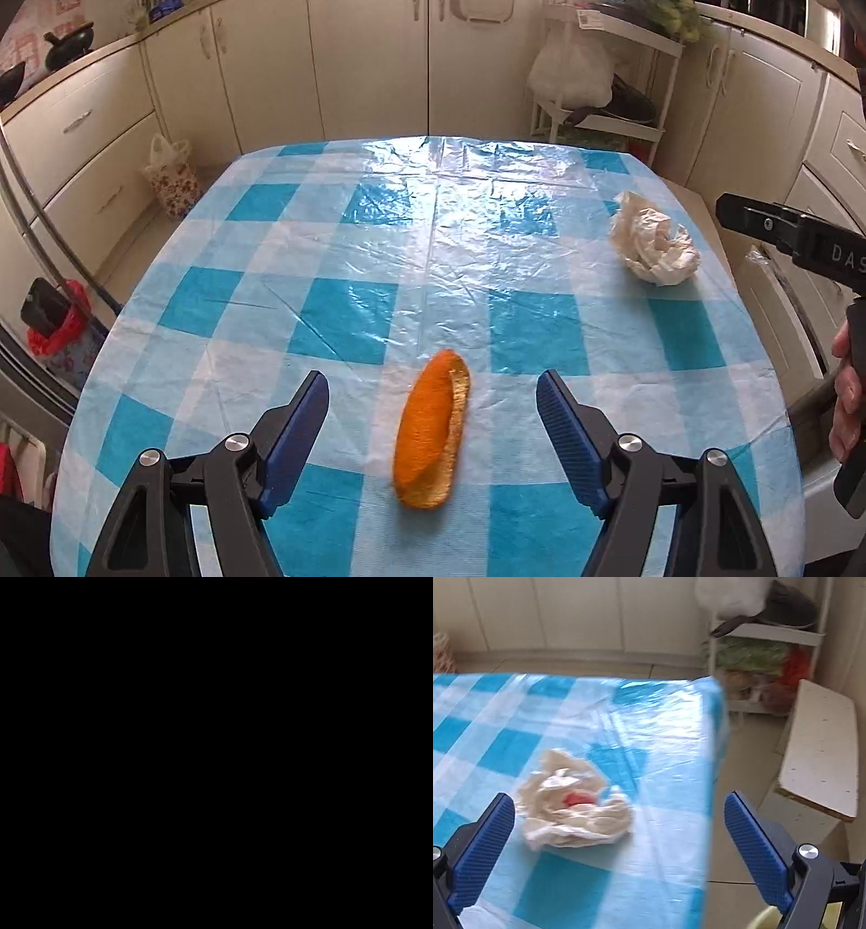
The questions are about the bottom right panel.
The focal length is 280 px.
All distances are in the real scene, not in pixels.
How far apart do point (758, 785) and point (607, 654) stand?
0.797 m

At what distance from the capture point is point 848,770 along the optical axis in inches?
17.02

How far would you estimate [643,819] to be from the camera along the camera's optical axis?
0.205 m

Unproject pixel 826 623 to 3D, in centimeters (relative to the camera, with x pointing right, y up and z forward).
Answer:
(59.1, 39.1, 68.9)

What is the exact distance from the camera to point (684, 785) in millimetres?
225

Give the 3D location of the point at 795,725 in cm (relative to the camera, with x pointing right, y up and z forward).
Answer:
(30.5, 4.9, 51.7)

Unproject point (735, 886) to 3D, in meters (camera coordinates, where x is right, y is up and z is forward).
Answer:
(0.200, -0.305, 0.558)

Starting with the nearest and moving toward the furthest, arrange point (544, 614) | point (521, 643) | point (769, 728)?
point (769, 728)
point (544, 614)
point (521, 643)

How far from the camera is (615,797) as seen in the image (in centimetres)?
18.8

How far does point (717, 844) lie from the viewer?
2.072 ft

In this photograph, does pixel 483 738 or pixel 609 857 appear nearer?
pixel 609 857

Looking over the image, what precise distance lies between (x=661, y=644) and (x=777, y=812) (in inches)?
30.92

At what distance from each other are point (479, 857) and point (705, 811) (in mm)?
167

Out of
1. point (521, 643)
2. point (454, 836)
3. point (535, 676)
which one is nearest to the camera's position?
point (454, 836)

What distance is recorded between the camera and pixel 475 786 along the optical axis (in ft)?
0.736

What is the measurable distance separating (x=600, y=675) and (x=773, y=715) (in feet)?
2.295

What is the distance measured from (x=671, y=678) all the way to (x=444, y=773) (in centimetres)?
99.7

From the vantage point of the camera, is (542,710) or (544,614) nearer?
(542,710)

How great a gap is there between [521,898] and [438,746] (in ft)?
0.705

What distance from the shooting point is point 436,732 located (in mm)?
272

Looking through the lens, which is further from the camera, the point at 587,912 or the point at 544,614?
the point at 544,614

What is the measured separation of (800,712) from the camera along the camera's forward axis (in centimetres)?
54.3

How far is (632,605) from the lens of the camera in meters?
0.922
